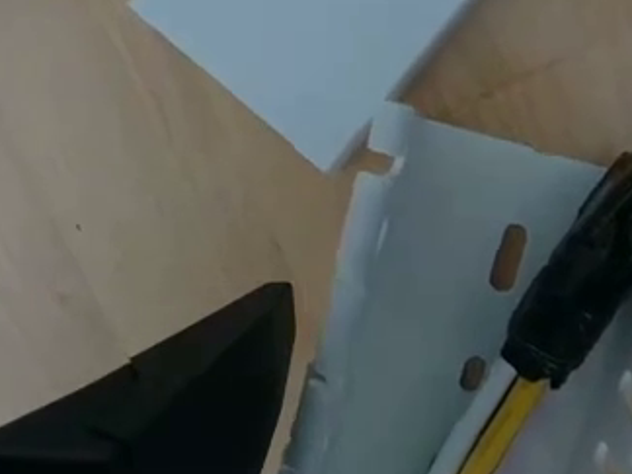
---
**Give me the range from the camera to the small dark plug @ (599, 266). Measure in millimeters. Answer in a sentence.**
That's 95mm.

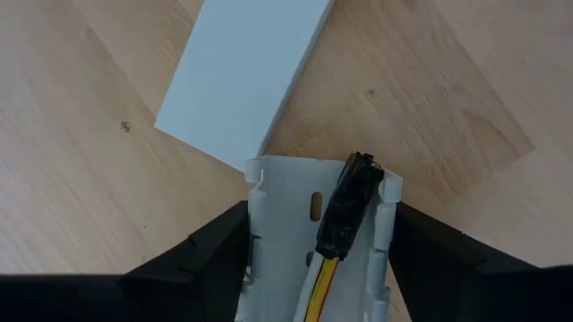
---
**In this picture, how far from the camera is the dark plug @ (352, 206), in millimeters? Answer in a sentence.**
Its depth is about 93mm.

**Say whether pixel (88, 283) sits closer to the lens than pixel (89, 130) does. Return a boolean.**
true

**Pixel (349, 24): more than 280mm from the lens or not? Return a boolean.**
false

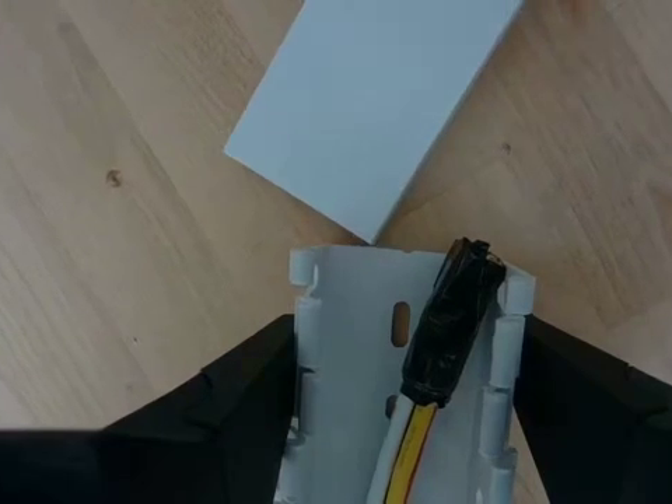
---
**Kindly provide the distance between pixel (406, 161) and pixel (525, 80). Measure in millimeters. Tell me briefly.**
About 44mm, straight-line.

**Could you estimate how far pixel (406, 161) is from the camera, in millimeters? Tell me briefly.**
108mm, roughly.

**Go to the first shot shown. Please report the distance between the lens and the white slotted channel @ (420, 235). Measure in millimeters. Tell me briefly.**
Close to 115mm.

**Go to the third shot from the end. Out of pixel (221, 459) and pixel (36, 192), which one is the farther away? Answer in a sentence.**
It would be pixel (36, 192).

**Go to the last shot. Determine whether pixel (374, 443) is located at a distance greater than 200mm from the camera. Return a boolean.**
false

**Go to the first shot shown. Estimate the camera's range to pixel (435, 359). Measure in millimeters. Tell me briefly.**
Estimated at 119mm.

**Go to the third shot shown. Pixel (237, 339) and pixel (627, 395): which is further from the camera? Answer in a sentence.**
I think pixel (237, 339).

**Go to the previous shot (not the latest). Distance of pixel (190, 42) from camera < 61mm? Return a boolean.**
false

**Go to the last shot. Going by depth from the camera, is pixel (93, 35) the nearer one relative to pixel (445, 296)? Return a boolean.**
false

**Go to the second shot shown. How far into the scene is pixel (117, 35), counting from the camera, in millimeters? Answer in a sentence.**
I'd estimate 139mm.

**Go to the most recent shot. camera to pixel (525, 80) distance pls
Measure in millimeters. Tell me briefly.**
121mm.

